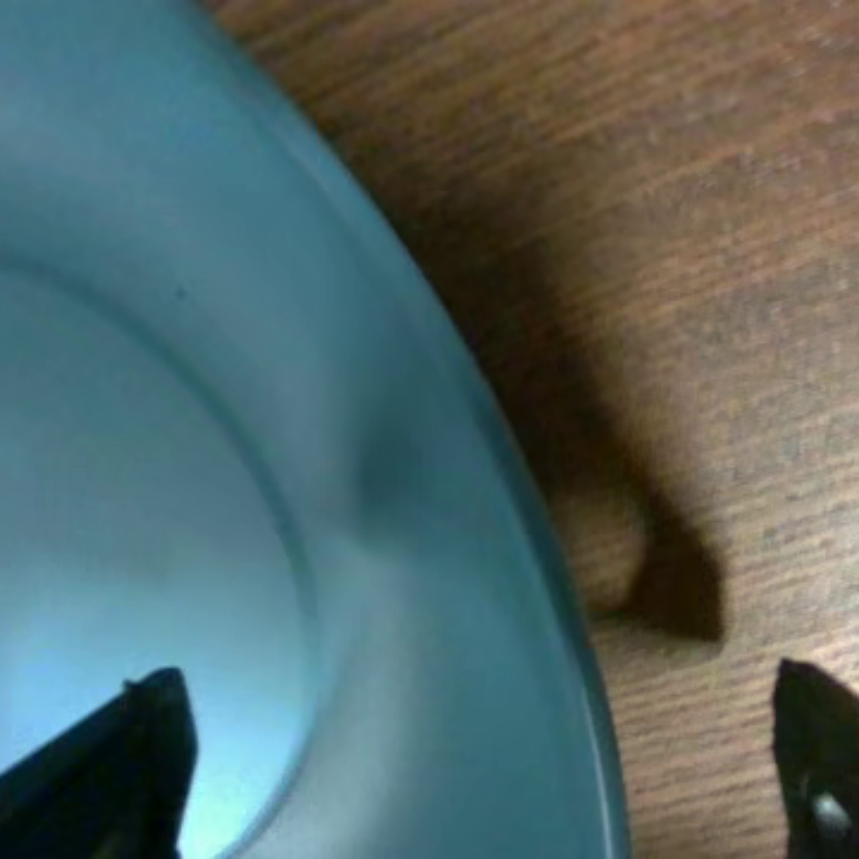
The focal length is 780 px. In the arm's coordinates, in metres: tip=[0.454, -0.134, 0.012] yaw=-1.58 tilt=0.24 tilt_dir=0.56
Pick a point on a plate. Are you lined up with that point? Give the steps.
Plate: at (113, 449)
Where the gripper would land: (471, 669)
Gap right in the picture ≈ -0.051 m
Gap up in the picture ≈ 0.027 m
Picture right, in the arm's axes = (cos(yaw), sin(yaw)) = (cos(-1.58), sin(-1.58)) = (-0.009, -1.000)
Picture up, in the arm's axes = (-sin(yaw), cos(yaw)) = (1.000, -0.009)
Move = gap right · picture right + gap up · picture up = -0.051 · (-0.009, -1.000) + 0.027 · (1.000, -0.009) = (0.027, 0.051) m
Target = tip + move = (0.454, -0.134) + (0.027, 0.051) = (0.481, -0.083) m
Distance to move = √(0.027² + 0.051²) = 0.058 m
Lined up (within 0.02 m)? 0.058 ≥ 0.02, so no
